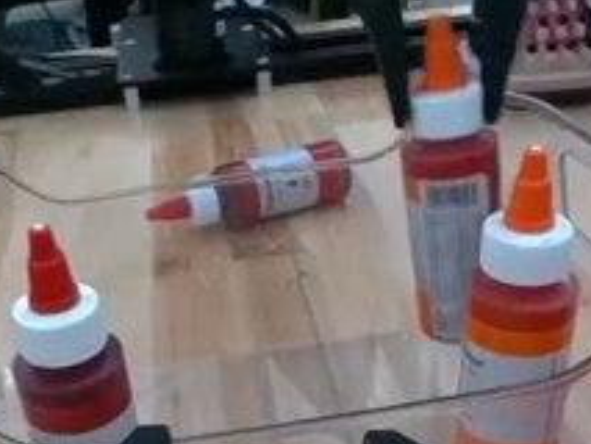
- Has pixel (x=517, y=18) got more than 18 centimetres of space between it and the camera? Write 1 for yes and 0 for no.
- 1
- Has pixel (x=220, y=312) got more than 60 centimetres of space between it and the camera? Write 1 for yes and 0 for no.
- 0
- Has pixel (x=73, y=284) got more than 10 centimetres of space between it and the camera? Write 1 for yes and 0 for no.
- 1
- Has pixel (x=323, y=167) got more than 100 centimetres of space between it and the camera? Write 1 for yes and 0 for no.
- 0
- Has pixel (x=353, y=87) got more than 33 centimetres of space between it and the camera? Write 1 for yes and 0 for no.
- 1
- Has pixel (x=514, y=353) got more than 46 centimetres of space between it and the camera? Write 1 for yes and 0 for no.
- 0
